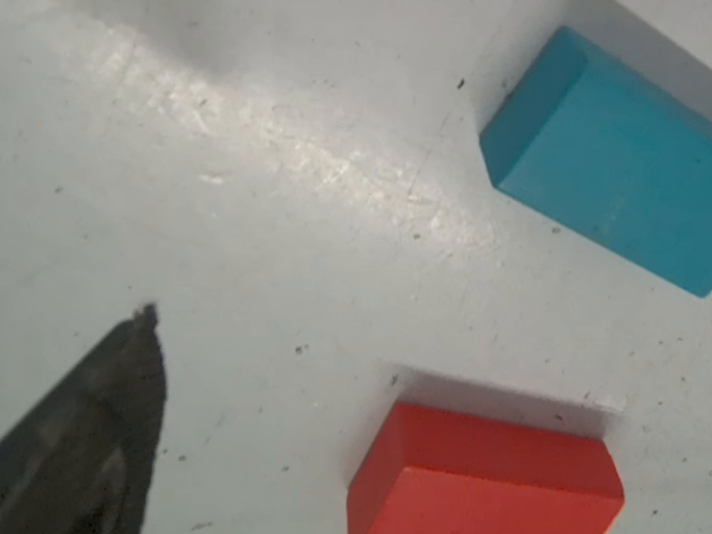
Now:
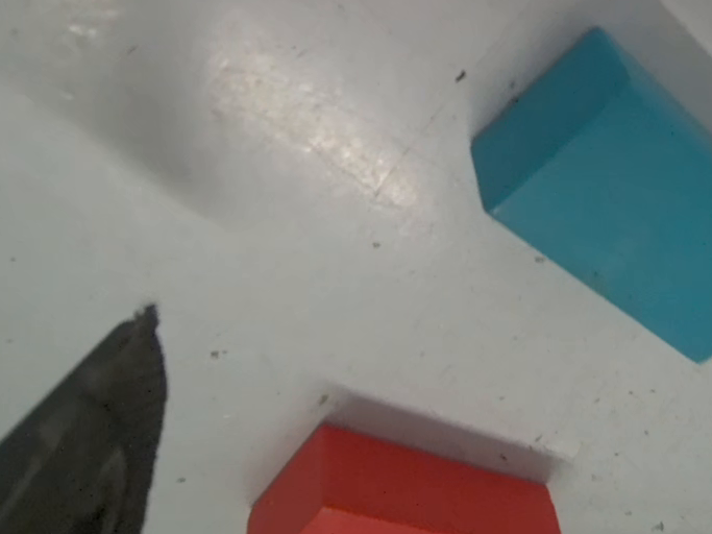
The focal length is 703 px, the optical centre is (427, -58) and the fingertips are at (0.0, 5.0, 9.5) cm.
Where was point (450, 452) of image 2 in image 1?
[512, 418]
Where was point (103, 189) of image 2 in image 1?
[193, 218]
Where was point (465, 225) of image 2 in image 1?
[487, 209]
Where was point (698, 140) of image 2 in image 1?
[661, 105]
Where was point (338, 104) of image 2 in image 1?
[367, 122]
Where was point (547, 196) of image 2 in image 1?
[546, 173]
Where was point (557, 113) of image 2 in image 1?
[540, 101]
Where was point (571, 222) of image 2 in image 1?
[566, 188]
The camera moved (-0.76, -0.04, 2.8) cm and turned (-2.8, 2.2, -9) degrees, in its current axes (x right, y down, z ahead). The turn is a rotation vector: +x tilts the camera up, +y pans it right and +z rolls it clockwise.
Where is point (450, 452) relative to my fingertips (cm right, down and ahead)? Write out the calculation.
Same point in image 1: (512, 418)
Lens distortion: small
Without the rotation = (512, 418) rotated by (2.8, -2.2, 9) degrees = (412, 374)
Shift in y = 374 − 452 = -78 px
Pixels from centre = 374 − (-58) = 432 px
Depth = (focal length × move down − pixels from centre × move ahead) / shift = (703 × (-0.04) − 432 × 2.8) / (-78) = (-28.12 − 1209.6) / (-78) = -1237.72 / (-78) = 15.9 cm
Right of the camera ≈ 0.5 cm
Down from the camera ≈ 10.8 cm
From the fingertips = (right, down, depth) − fingertips = (0.5, 10.8, 15.9) − (0.0, 5.0, 9.5) = (0.5, 5.8, 6.4) cm
Between the fingers? no
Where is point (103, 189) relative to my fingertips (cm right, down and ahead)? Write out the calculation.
Same point in image 1: (193, 218)
Lens distortion: small, but non-square pixels can throw off triangulation
Estimated depth ≈ 10.8 cm
Right of the camera ≈ -5.0 cm
Down from the camera ≈ 3.6 cm
From the fingertips = (right, down, depth) − fingertips = (-5.0, 3.6, 10.8) − (0.0, 5.0, 9.5) = (-5.0, -1.4, 1.3) cm
Between the fingers? no
